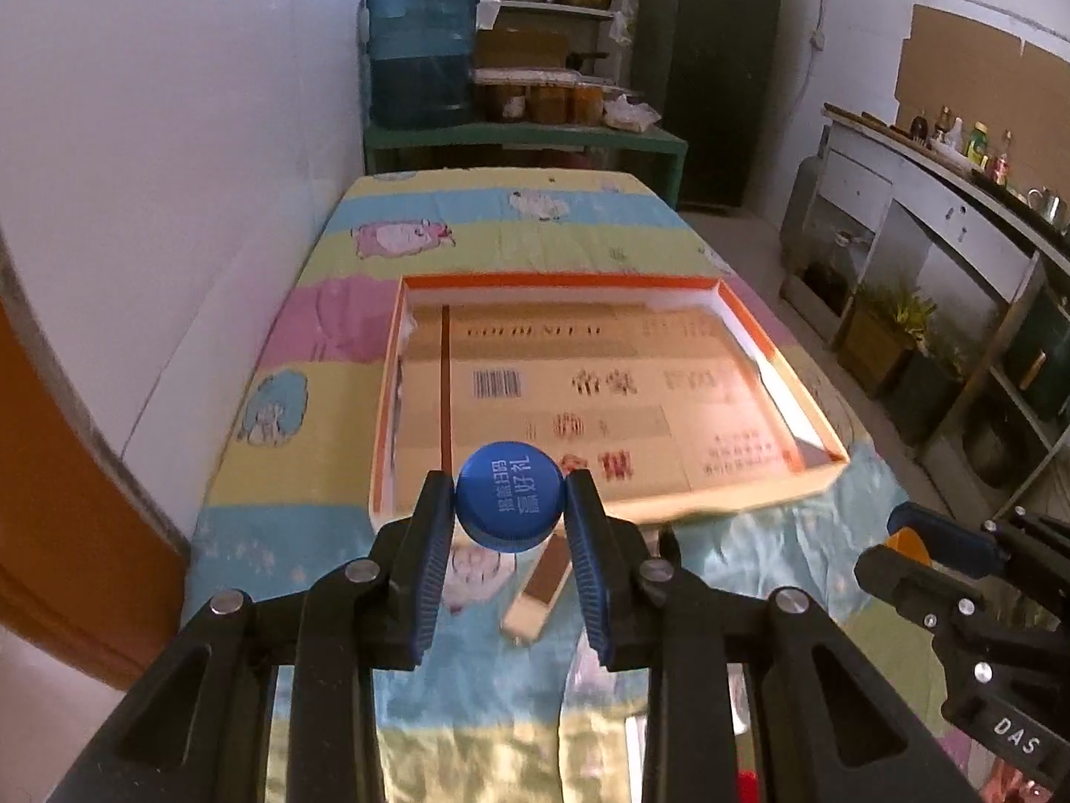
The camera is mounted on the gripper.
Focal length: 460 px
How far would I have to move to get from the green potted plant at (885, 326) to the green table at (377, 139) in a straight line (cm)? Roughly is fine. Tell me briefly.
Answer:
About 147 centimetres apart.
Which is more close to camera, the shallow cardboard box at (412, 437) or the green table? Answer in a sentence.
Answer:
It's the shallow cardboard box.
